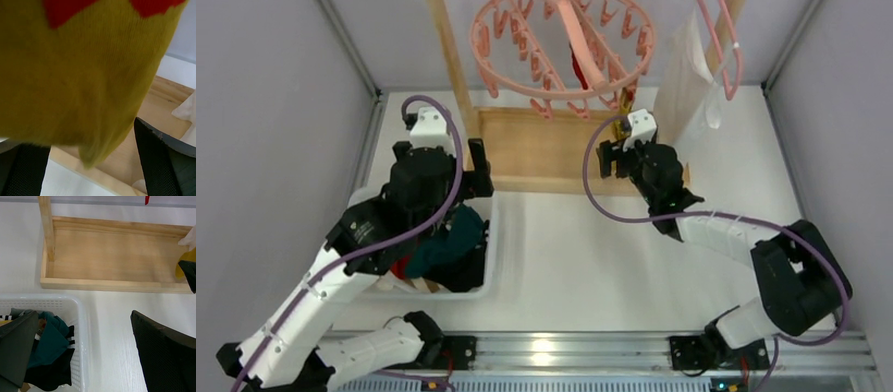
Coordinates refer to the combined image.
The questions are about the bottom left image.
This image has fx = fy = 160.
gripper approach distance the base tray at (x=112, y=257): 14 inches.
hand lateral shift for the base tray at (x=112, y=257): Right: 4 inches.
